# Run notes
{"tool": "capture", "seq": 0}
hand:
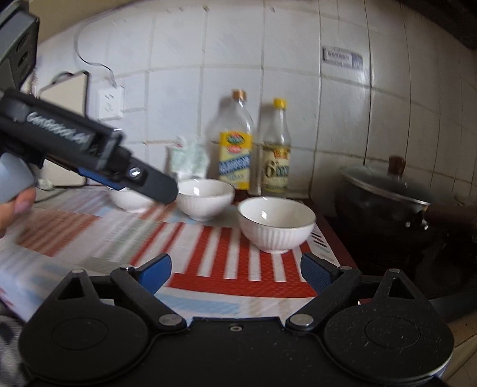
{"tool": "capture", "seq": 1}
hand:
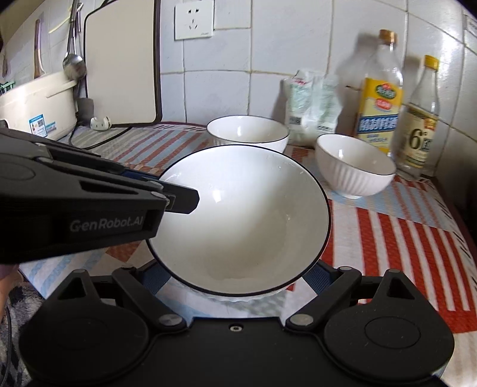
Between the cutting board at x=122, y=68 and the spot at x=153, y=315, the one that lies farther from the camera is the cutting board at x=122, y=68.
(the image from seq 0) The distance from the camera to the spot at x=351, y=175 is fifteen inches.
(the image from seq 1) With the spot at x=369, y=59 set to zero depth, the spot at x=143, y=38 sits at three inches.
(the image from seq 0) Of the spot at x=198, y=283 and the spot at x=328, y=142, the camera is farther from the spot at x=328, y=142.
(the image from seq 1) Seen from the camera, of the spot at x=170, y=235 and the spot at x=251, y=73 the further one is the spot at x=251, y=73.
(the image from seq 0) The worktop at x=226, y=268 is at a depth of eleven inches.
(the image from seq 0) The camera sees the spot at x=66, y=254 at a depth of eleven inches.
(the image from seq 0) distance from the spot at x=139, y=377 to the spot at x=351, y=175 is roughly seventeen inches
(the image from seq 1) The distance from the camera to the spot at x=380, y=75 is ten inches.
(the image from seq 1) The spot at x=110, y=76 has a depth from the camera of seventeen inches.
